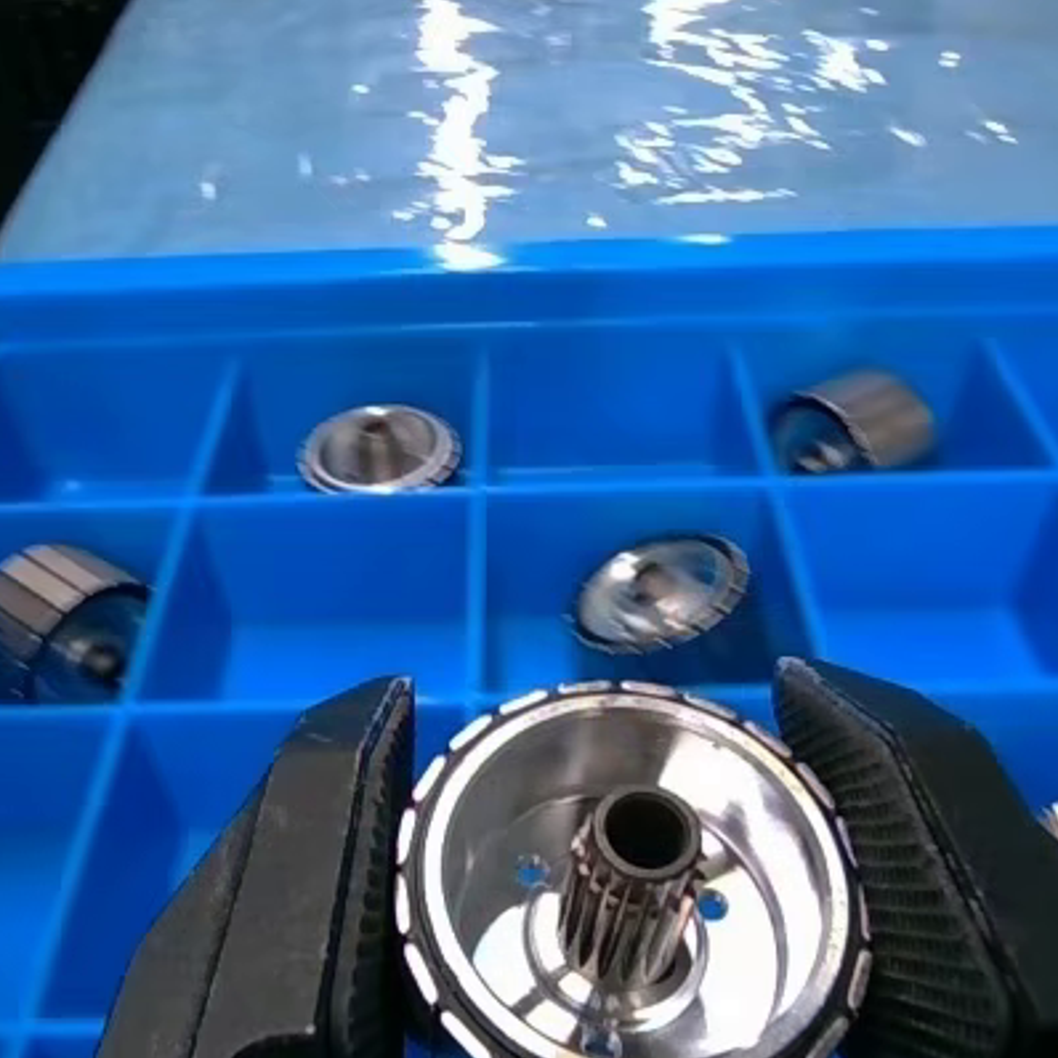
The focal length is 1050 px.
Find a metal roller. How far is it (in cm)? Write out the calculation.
Pixel: (631, 910)
Endpoints: (411, 980), (853, 884)
Size in the image = √((853 − 411)² + (980 − 884)²) = 452 px
True size ≈ 3.4 cm
Distance = focal length × true size / size in the image = 1050 × 3.4 / 452 = 7.9 cm
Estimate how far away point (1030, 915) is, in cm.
6.5
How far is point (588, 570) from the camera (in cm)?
19.3
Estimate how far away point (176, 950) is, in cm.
6.6
